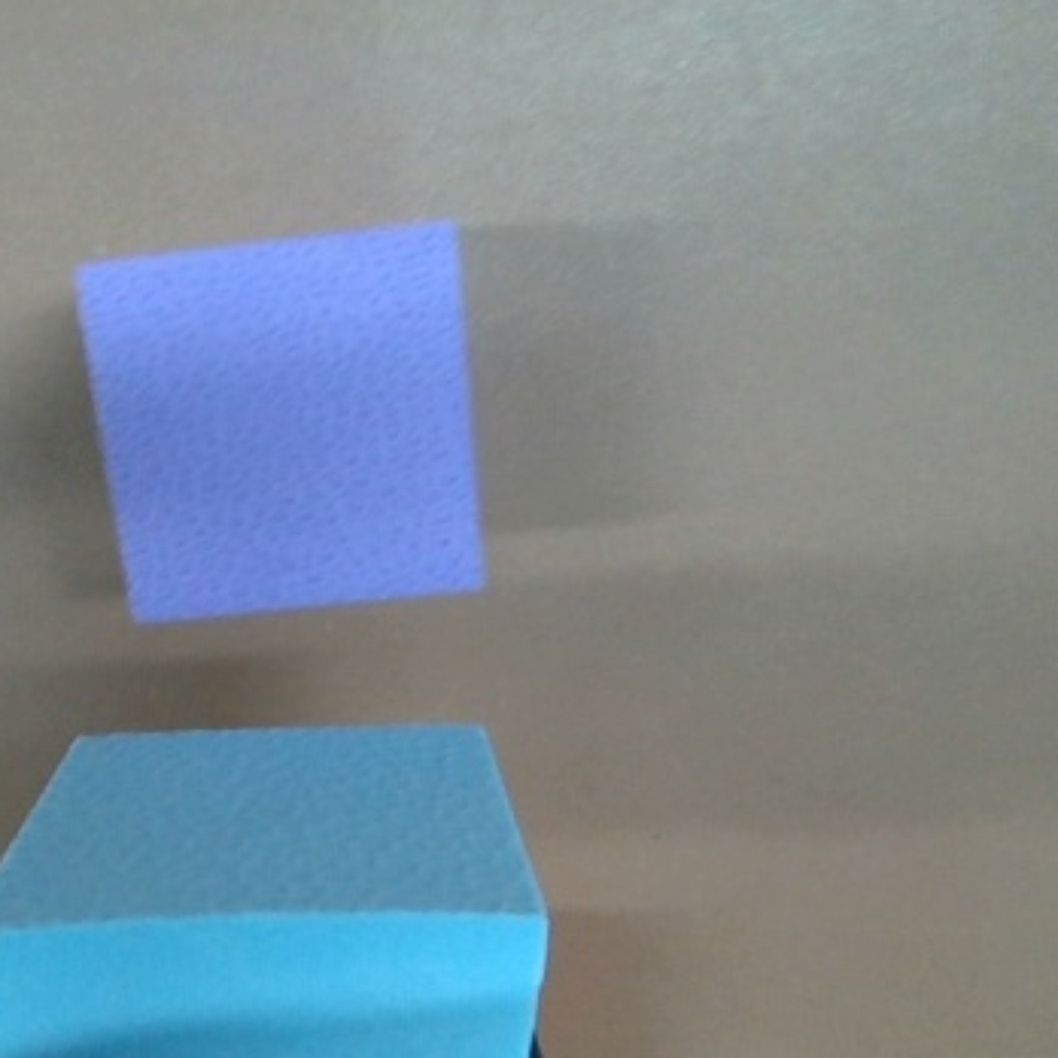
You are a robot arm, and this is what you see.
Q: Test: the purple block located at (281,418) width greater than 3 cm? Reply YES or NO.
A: YES
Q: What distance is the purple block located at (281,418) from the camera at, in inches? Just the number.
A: 7.3
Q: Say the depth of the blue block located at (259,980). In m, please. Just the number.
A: 0.121
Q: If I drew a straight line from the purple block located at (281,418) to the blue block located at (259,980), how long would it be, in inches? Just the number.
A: 3.8
